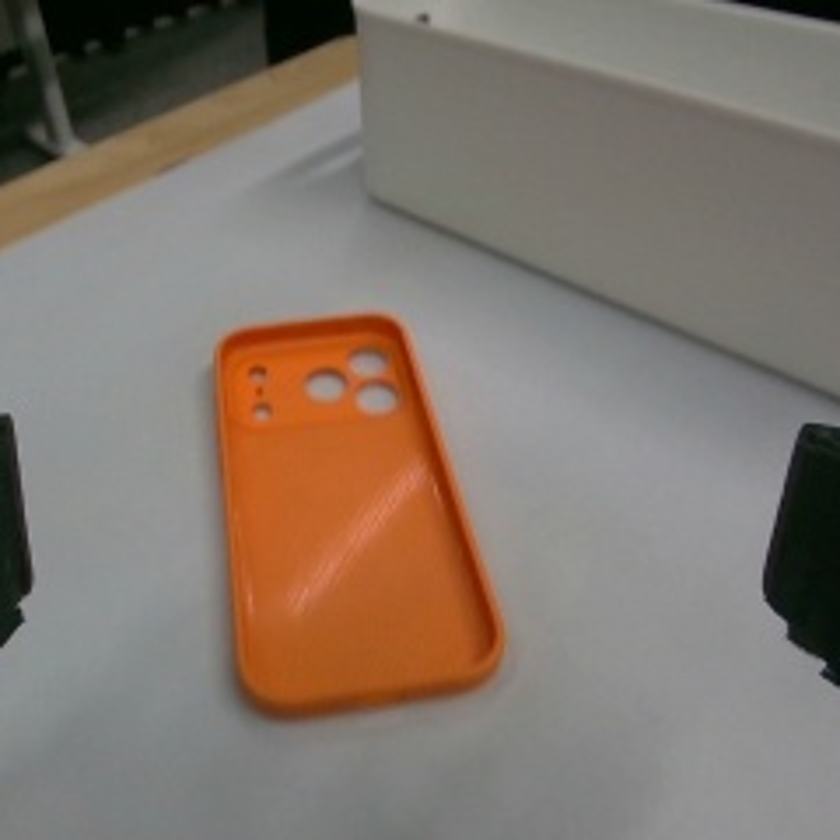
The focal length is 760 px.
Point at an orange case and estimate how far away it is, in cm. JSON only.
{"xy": [365, 603], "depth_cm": 22.7}
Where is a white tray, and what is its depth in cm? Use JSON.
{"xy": [782, 176], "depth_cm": 24.6}
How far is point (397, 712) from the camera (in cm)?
20.5
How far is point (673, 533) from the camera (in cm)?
24.3
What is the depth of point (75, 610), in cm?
22.9
